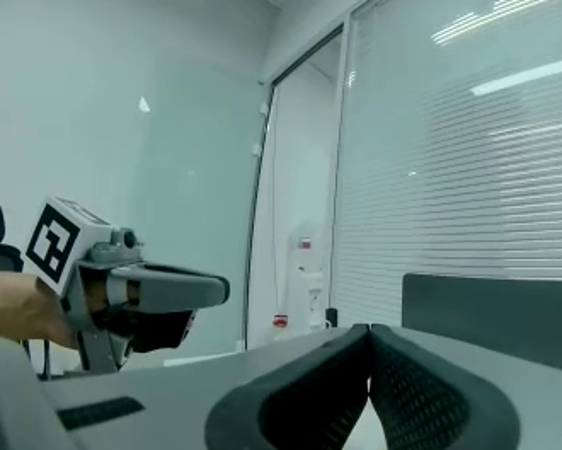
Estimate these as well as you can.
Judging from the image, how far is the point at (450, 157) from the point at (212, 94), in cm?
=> Approximately 173.3 cm.
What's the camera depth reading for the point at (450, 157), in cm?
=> Approximately 62.6 cm.
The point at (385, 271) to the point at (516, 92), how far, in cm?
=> Approximately 69.4 cm.
